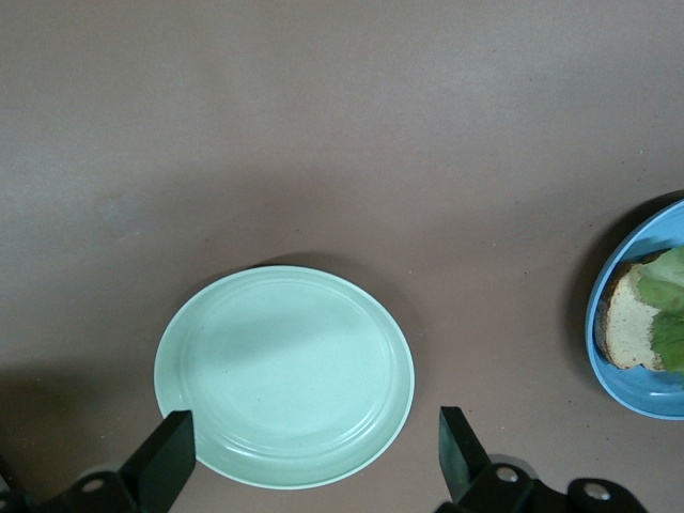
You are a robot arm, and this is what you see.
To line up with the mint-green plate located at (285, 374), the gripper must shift left.
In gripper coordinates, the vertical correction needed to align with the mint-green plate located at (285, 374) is 1.8 inches down.
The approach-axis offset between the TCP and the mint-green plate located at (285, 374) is 6.8 inches.
